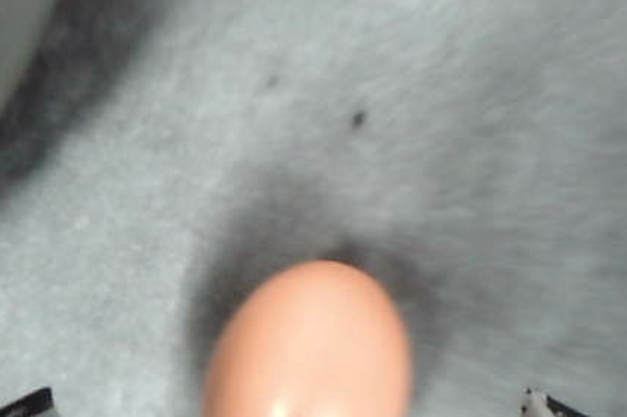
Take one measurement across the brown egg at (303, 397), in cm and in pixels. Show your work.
True size ≈ 4.5 cm
Opposite edges: (206, 397), (408, 397)
Size in pixels = 408 - 206 = 202 px
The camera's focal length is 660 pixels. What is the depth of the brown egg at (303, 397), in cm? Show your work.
Distance = focal length * true size / size in pixels = 660 * 4.5 / 202 = 14.7 cm
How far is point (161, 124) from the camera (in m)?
0.177
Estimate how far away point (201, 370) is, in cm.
17.3
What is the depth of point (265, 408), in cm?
14.0
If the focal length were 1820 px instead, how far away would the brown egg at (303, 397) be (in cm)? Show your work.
Distance = focal length * true size / size in pixels = 1820 * 4.5 / 202 = 40.5 cm
